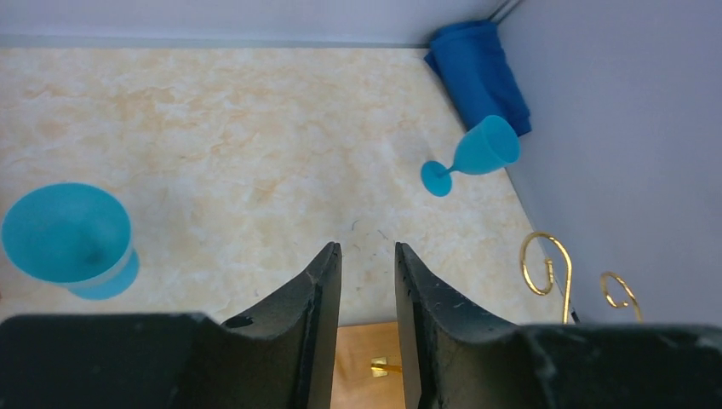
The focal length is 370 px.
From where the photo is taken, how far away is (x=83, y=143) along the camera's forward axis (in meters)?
0.459

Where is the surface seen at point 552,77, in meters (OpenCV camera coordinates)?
(0.400, -0.272, 0.785)

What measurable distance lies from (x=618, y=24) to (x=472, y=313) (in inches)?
32.05

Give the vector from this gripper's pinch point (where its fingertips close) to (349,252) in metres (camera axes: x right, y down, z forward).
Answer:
(-0.028, 0.057, 0.433)

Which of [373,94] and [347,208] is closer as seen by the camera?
[347,208]

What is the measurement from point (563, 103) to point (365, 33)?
1.454 feet

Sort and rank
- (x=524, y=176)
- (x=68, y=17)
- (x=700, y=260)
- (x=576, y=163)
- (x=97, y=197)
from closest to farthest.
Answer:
(x=97, y=197) < (x=68, y=17) < (x=700, y=260) < (x=576, y=163) < (x=524, y=176)

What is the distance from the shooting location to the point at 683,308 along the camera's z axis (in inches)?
26.99

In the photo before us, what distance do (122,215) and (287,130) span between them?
1.053ft

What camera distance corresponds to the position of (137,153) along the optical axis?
0.484 metres

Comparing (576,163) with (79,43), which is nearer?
(79,43)

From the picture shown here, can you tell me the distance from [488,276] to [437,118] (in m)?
0.338

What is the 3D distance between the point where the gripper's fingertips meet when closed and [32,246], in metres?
0.299

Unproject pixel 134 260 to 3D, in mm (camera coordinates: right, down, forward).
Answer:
(-276, 66, 433)

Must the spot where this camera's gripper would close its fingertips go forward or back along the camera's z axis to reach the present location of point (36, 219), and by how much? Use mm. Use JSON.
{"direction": "forward", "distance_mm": 139}

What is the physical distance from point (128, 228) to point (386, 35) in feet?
2.093

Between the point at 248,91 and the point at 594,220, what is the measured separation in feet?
2.420

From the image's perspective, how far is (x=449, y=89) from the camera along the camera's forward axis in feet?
2.617

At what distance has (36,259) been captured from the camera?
287 millimetres

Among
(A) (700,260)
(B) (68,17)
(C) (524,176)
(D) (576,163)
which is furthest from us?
(C) (524,176)

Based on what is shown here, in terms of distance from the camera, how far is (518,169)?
899 millimetres

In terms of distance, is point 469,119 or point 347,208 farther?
point 469,119

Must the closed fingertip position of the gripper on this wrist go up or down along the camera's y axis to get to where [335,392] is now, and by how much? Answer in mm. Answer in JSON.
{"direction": "down", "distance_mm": 230}

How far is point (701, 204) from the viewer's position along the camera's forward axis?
0.628 m

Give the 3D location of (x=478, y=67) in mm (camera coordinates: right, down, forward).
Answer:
(241, -297, 796)

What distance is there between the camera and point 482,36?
32.43 inches

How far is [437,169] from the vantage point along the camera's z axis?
72.6cm
